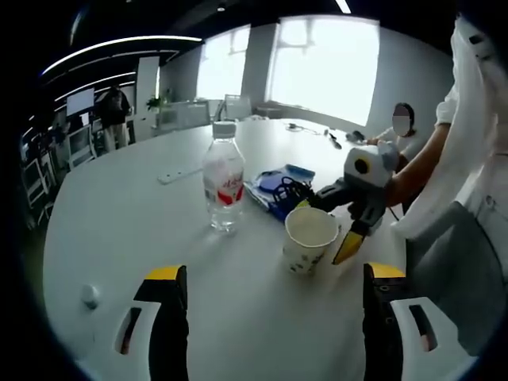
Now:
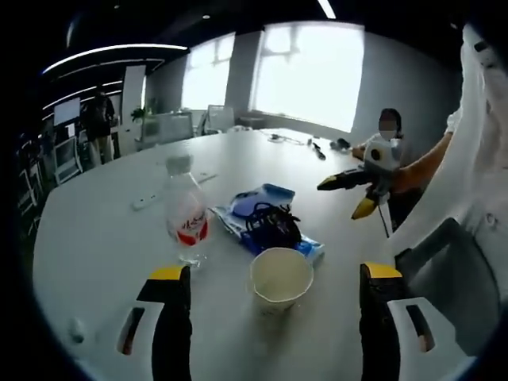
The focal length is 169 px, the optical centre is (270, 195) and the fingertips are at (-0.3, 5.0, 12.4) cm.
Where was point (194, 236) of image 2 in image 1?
[231, 196]
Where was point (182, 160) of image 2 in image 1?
[228, 127]
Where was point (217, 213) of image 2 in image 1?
[246, 186]
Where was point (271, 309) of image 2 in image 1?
[301, 261]
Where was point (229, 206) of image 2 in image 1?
[256, 181]
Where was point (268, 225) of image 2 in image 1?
[295, 197]
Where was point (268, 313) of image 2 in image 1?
[297, 266]
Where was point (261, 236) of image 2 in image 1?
[288, 206]
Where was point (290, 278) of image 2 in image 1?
[318, 229]
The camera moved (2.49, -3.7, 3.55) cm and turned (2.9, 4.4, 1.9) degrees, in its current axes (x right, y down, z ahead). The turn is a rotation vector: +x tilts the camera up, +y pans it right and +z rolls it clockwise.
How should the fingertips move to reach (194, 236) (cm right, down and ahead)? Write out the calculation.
In image 1: (231, 196)
Lens distortion: too large to triangulate
Depth by eye ≈ 19.2 cm
Right of the camera ≈ -9.5 cm
Down from the camera ≈ 5.1 cm
From the fingertips = (right, down, depth) - fingertips = (-9.5, 5.1, 19.2) - (-0.3, 5.0, 12.4) = (-9.2, 0.1, 6.8) cm
Is that point where the fingertips would close? no
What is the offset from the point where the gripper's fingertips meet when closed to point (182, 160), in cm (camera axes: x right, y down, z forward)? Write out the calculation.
In image 1: (228, 127)
Lens distortion: too large to triangulate
Depth by eye ≈ 15.7 cm
Right of the camera ≈ -9.1 cm
Down from the camera ≈ -3.7 cm
From the fingertips = (right, down, depth) - fingertips = (-9.1, -3.7, 15.7) - (-0.3, 5.0, 12.4) = (-8.8, -8.7, 3.3) cm
Is that point where the fingertips would close? no
